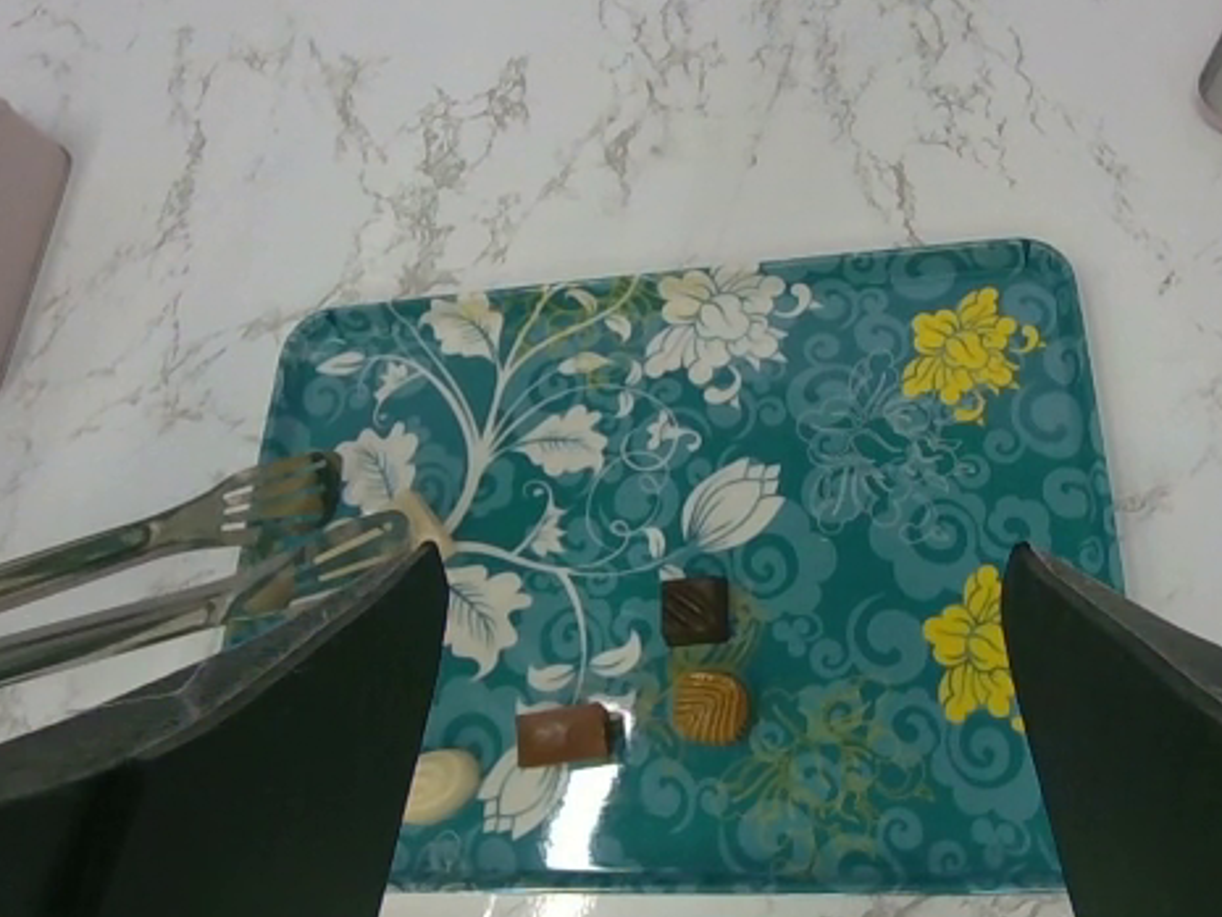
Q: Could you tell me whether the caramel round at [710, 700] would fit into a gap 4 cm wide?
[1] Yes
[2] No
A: 1
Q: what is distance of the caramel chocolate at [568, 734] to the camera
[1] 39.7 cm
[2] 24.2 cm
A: 1
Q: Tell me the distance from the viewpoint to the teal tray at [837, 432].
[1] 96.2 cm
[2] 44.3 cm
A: 2
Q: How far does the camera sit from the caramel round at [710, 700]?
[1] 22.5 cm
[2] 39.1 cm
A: 2
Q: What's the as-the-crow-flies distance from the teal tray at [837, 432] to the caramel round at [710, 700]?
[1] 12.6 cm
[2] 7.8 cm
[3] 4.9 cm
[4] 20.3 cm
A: 1
